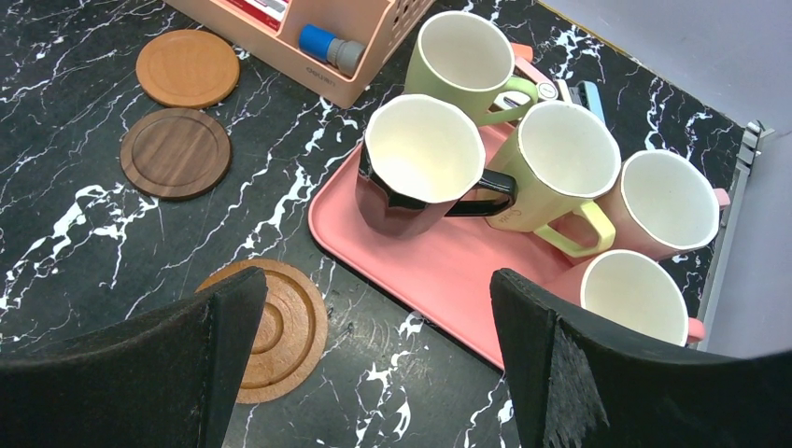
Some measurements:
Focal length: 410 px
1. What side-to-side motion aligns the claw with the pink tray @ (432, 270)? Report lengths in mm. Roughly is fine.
Right 42 mm.
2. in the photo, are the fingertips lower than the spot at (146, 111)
Yes.
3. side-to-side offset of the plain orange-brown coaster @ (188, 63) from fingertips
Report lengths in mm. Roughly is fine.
Left 187 mm.
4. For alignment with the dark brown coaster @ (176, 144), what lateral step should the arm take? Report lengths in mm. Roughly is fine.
Left 182 mm.
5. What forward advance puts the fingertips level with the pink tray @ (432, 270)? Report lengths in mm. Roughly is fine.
121 mm.
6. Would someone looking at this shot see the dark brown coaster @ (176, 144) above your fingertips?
Yes.
